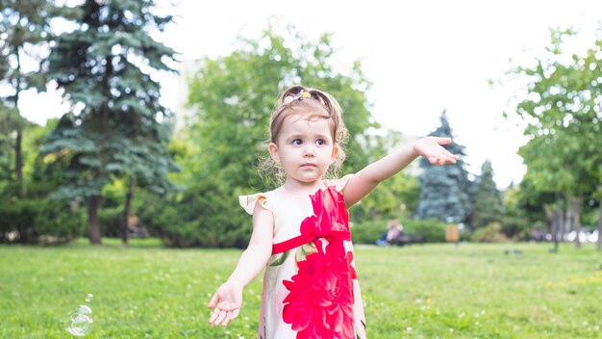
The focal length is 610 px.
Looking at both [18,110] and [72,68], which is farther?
[72,68]

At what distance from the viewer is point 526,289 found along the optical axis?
9633 millimetres

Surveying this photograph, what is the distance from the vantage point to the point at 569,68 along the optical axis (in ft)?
59.3

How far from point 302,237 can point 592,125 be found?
17645mm

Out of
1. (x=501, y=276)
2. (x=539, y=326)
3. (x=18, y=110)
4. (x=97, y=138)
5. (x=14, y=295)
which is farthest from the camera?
(x=97, y=138)

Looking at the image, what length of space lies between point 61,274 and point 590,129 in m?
15.5

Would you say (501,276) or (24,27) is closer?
(501,276)

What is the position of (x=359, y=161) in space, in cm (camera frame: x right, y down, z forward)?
(261, -37, 2714)

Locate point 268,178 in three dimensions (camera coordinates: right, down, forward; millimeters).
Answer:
(-188, 53, 3533)

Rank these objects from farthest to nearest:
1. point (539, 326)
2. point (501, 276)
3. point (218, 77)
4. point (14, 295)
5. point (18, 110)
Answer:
point (218, 77) > point (18, 110) > point (501, 276) > point (14, 295) > point (539, 326)

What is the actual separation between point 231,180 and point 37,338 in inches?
833

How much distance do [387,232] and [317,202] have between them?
32427mm

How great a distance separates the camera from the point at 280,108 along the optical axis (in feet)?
9.69

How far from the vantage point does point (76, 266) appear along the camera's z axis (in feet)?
38.2

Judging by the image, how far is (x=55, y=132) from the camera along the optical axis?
20.4 meters

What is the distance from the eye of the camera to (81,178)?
2059 centimetres

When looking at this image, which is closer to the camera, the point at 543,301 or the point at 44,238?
the point at 543,301

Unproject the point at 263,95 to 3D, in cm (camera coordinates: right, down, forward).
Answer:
(-162, -321, 2644)

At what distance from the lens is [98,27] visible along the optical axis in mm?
21203

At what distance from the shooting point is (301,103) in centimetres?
290

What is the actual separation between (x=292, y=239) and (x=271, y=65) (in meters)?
25.2

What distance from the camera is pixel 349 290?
9.43ft

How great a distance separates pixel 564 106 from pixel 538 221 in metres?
34.7
